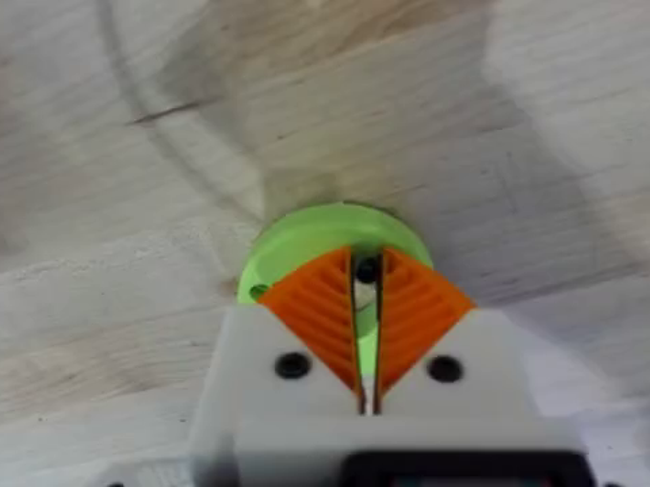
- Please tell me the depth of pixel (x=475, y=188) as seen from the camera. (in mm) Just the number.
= 205
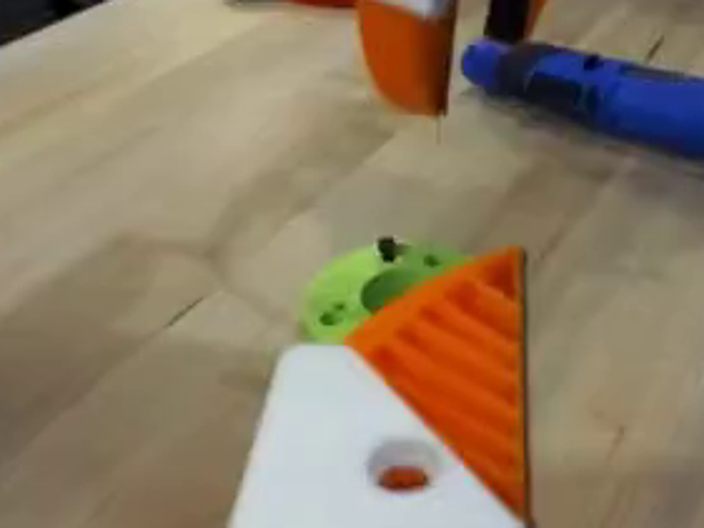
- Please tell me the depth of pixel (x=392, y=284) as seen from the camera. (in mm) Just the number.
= 432
